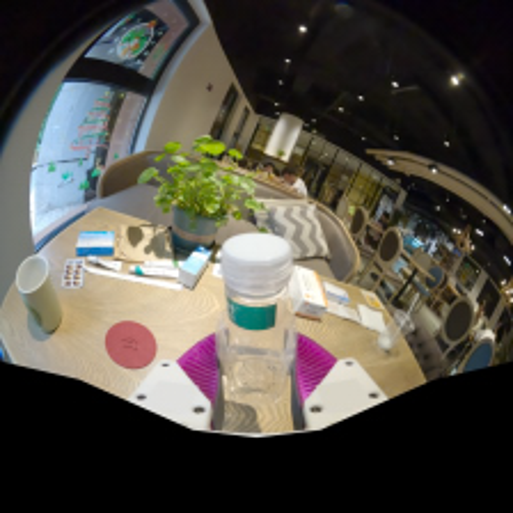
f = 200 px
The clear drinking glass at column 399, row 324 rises 10.9cm from the table.
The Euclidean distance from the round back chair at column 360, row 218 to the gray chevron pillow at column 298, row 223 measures 188.6cm.
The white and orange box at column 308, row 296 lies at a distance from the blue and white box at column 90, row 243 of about 53.1cm.
